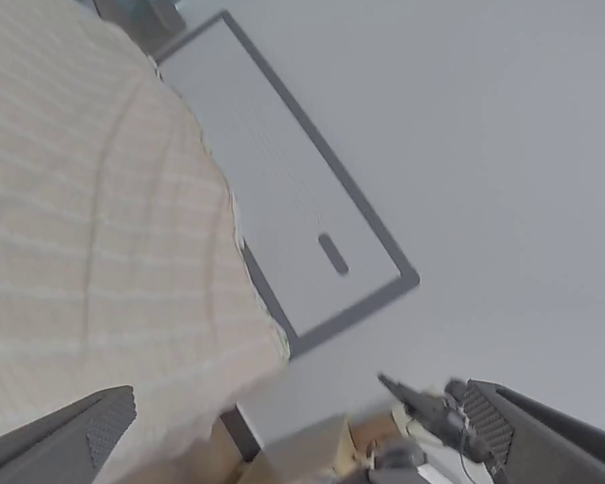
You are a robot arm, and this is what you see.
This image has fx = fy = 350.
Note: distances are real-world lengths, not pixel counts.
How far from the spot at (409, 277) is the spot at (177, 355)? 0.739 m
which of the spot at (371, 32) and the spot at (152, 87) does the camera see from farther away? the spot at (371, 32)
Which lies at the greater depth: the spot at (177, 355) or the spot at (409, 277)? the spot at (409, 277)
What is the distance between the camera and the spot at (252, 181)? 1.228 m
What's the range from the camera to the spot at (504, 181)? 1.038 m
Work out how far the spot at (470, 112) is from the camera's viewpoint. 1.096 m
